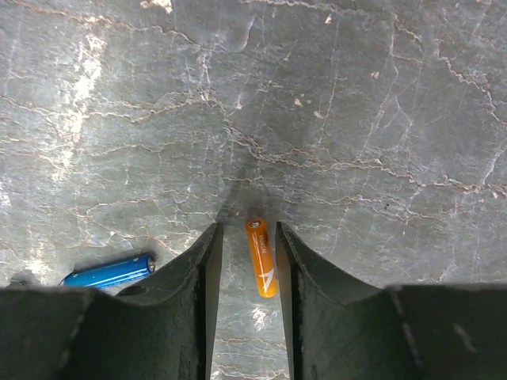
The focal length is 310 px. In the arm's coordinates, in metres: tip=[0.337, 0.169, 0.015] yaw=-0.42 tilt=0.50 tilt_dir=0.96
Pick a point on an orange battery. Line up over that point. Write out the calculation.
Orange battery: pixel (256, 226)
Going straight down, the gripper lands at: (247, 228)
Gap right in the picture ≈ 0.004 m
Gap up in the picture ≈ 0.001 m
Picture right, in the arm's axes = (cos(yaw), sin(yaw)) = (cos(-0.42), sin(-0.42)) = (0.913, -0.408)
Picture up, in the arm's axes = (-sin(yaw), cos(yaw)) = (0.408, 0.913)
Move = gap right × picture right + gap up × picture up = 0.004 × (0.913, -0.408) + 0.001 × (0.408, 0.913) = (0.004, -0.001) m
Target = tip + move = (0.337, 0.169) + (0.004, -0.001) = (0.341, 0.168) m
Length of the move = √(0.004² + (-0.001)²) = 0.004 m
Lined up before moving (within 0.02 m)? 0.004 < 0.02, so yes
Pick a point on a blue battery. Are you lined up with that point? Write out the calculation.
Blue battery: pixel (136, 268)
Going straight down, the gripper lands at: (247, 228)
Gap right in the picture ≈ -0.053 m
Gap up in the picture ≈ -0.017 m
Picture right, in the arm's axes = (cos(yaw), sin(yaw)) = (cos(-0.42), sin(-0.42)) = (0.913, -0.408)
Picture up, in the arm's axes = (-sin(yaw), cos(yaw)) = (0.408, 0.913)
Move = gap right × picture right + gap up × picture up = -0.053 × (0.913, -0.408) + (-0.017) × (0.408, 0.913) = (-0.055, 0.006) m
Target = tip + move = (0.337, 0.169) + (-0.055, 0.006) = (0.282, 0.175) m
Length of the move = √((-0.055)² + 0.006²) = 0.055 m
Lined up (within 0.02 m)? 0.055 ≥ 0.02, so no
